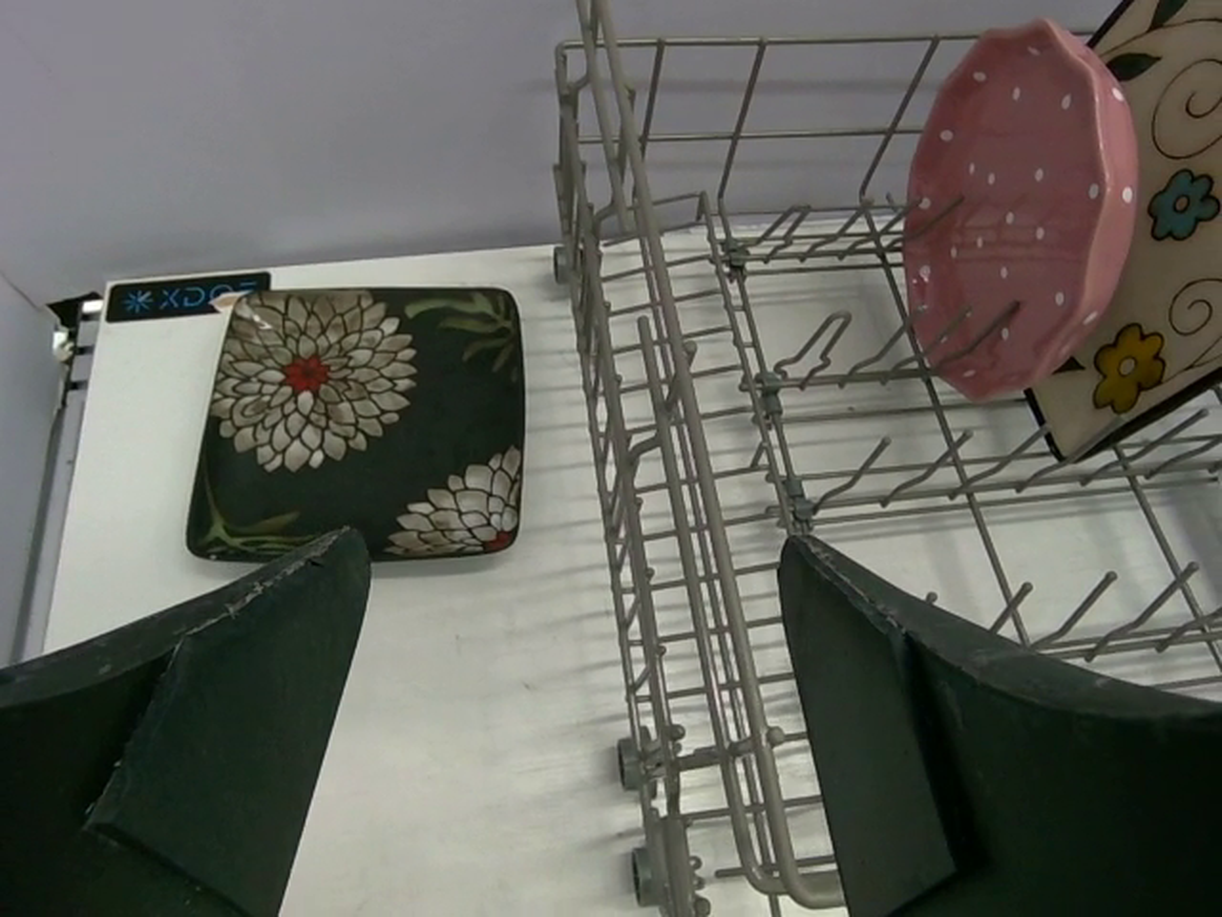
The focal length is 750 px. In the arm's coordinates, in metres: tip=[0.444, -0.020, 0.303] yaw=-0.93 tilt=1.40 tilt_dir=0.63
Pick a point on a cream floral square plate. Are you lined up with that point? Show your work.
Cream floral square plate: at (1152, 354)
Spot straight below the gripper: (548, 760)
Offset right in the image ≈ 0.311 m
Offset up in the image ≈ 0.188 m
Image right, in the arm's axes = (cos(yaw), sin(yaw)) = (cos(-0.93), sin(-0.93)) = (0.598, -0.802)
Image up, in the arm's axes = (-sin(yaw), cos(yaw)) = (0.802, 0.598)
Move = offset right * image right + offset up * image up = 0.311 * (0.598, -0.802) + 0.188 * (0.802, 0.598) = (0.337, -0.137) m
Goal = tip + move = (0.444, -0.020) + (0.337, -0.137) = (0.781, -0.157) m
Length of the move = sqrt(0.337^2 + (-0.137)^2) = 0.364 m
Lined up (within 0.02 m)? 0.364 >= 0.02, so no
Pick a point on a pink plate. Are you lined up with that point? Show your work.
Pink plate: at (1024, 163)
Spot straight below the gripper: (548, 760)
Offset right in the image ≈ 0.236 m
Offset up in the image ≈ 0.272 m
Image right, in the arm's axes = (cos(yaw), sin(yaw)) = (cos(-0.93), sin(-0.93)) = (0.598, -0.802)
Image up, in the arm's axes = (-sin(yaw), cos(yaw)) = (0.802, 0.598)
Move = offset right * image right + offset up * image up = 0.236 * (0.598, -0.802) + 0.272 * (0.802, 0.598) = (0.359, -0.027) m
Goal = tip + move = (0.444, -0.020) + (0.359, -0.027) = (0.803, -0.047) m
Length of the move = sqrt(0.359^2 + (-0.027)^2) = 0.360 m
Lined up (within 0.02 m)? 0.360 >= 0.02, so no
